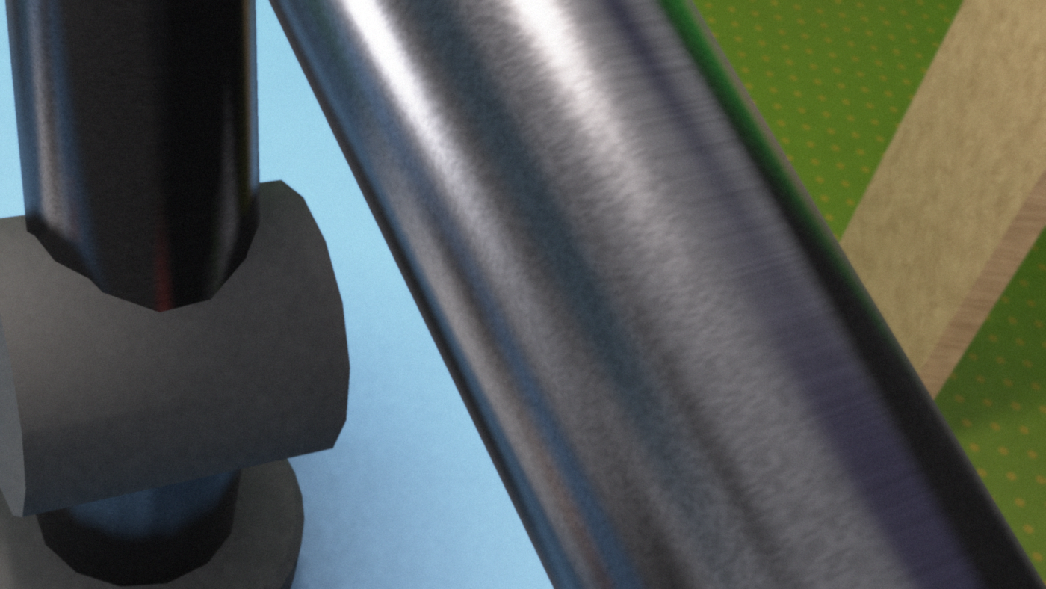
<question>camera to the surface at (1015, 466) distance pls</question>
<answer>192.8 centimeters.</answer>
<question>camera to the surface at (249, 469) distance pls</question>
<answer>64.6 centimeters.</answer>
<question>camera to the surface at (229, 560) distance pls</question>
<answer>61.3 centimeters.</answer>
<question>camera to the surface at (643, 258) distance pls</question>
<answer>26.8 centimeters.</answer>
